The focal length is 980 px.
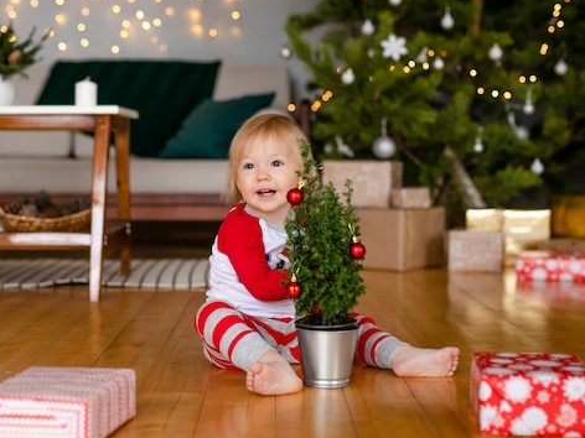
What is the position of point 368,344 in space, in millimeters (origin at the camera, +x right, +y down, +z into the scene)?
(143, 237, 1853)

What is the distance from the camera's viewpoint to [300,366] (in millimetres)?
1860

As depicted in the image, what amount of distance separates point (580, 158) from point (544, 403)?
10.3 feet

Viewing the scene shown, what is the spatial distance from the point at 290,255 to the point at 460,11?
2.66 m

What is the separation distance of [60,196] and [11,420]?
2.63m

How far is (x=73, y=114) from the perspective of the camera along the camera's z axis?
9.23 ft

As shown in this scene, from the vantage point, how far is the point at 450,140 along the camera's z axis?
3892 millimetres

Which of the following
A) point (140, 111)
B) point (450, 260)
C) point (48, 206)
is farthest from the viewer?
point (140, 111)

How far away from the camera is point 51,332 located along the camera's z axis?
2235mm

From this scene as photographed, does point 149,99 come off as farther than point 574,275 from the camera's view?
Yes

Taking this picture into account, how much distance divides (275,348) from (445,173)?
244 cm

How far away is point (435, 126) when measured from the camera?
3896mm

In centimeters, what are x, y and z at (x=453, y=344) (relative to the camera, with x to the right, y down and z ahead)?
(35, 27, 213)

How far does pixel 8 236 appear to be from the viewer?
282cm

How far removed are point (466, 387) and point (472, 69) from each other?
271 cm

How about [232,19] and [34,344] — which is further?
[232,19]

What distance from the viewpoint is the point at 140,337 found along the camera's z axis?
86.0 inches

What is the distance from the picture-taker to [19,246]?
2828 mm

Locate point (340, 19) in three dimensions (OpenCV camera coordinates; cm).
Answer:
(21, -88, 431)

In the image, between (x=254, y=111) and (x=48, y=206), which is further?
(x=254, y=111)

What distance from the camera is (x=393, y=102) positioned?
3844mm

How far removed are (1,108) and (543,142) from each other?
2.28 m

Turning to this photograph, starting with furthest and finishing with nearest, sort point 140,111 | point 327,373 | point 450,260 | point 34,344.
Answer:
1. point 140,111
2. point 450,260
3. point 34,344
4. point 327,373
